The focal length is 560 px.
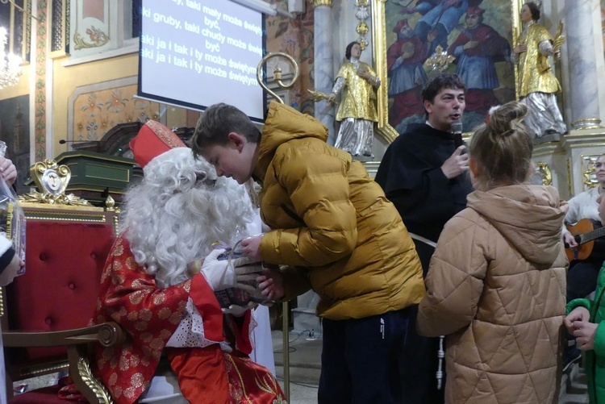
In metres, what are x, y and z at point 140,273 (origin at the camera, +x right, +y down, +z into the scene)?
(-0.55, 0.25, 1.93)

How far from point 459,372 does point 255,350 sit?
4.53 feet

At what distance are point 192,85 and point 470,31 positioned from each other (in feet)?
14.5

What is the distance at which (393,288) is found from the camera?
1.67 m

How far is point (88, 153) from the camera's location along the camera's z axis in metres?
6.14

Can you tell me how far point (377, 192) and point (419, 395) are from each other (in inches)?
39.9

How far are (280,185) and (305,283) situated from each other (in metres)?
0.42

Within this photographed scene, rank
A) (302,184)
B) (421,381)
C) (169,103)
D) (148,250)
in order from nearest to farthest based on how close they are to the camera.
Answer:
(302,184) → (148,250) → (421,381) → (169,103)

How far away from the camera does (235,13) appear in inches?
168

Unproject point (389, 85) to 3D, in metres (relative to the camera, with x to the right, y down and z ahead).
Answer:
(1.16, -1.56, 7.51)

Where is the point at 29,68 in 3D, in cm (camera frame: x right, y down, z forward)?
(-535, -263, 1103)

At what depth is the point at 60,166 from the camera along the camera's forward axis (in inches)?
99.7

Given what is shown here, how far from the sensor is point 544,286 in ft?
5.61

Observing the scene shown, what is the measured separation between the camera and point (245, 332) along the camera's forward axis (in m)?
2.14

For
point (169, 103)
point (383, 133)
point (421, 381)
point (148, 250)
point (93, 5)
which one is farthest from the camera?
point (93, 5)

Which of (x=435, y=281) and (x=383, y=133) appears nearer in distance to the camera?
(x=435, y=281)

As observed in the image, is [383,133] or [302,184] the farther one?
[383,133]

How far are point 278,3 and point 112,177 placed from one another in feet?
13.1

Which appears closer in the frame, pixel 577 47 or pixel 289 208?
pixel 289 208

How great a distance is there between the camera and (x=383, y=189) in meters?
2.71

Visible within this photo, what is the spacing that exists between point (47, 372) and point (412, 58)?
6.34m

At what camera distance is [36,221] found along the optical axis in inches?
88.4

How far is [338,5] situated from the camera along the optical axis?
308 inches
